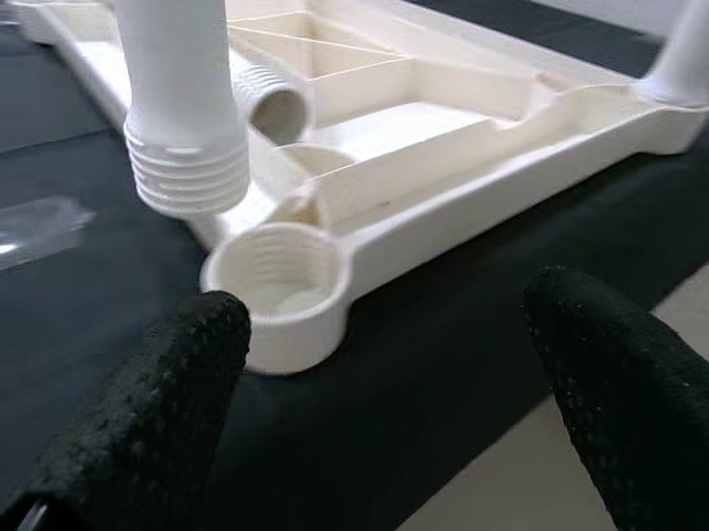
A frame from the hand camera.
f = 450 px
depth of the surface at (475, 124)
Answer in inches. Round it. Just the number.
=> 10
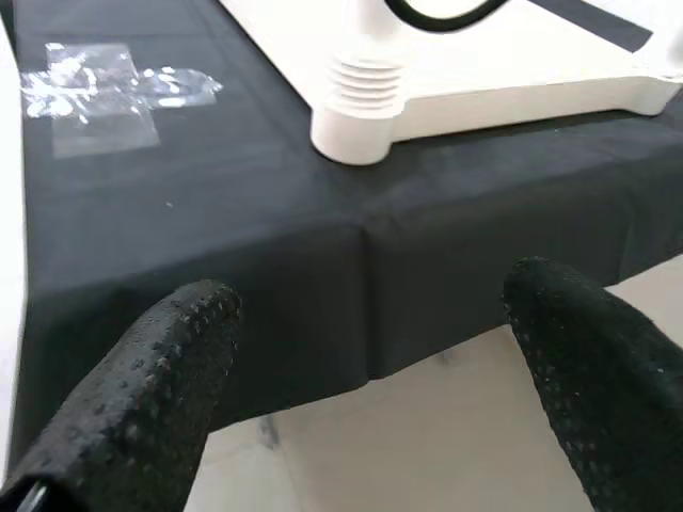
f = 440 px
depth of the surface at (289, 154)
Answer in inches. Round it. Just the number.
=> 10
